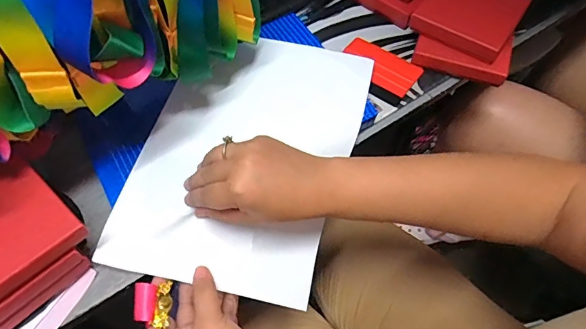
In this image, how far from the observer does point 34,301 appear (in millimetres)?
354

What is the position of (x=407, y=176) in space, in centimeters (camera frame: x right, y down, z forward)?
(10.0, 1.0, 36.3)

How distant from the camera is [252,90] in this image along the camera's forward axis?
467 mm

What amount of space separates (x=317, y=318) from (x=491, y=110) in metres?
0.40

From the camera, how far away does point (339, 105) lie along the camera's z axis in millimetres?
479

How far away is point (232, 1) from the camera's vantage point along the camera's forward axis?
39.1 cm

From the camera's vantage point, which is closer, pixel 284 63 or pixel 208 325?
pixel 208 325

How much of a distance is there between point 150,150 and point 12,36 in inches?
6.56

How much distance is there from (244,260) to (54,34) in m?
0.25

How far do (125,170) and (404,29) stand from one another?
0.39 meters

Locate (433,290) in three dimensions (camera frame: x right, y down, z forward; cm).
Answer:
(17.5, 15.8, 52.2)

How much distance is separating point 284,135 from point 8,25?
10.26 inches

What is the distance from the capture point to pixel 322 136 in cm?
46.2

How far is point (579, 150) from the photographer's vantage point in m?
0.61

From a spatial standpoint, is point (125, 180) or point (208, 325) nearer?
point (208, 325)

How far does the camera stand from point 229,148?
365 mm

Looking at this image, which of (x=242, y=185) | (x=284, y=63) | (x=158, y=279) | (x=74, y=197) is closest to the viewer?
(x=242, y=185)

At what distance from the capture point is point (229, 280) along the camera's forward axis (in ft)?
1.31

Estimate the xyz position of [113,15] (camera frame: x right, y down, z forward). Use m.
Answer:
(-0.135, -0.113, 0.316)

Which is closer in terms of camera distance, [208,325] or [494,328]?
[208,325]

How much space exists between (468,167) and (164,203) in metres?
0.28

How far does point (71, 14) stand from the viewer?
0.27m

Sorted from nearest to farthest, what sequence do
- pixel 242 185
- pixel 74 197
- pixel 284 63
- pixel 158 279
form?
pixel 242 185, pixel 158 279, pixel 74 197, pixel 284 63
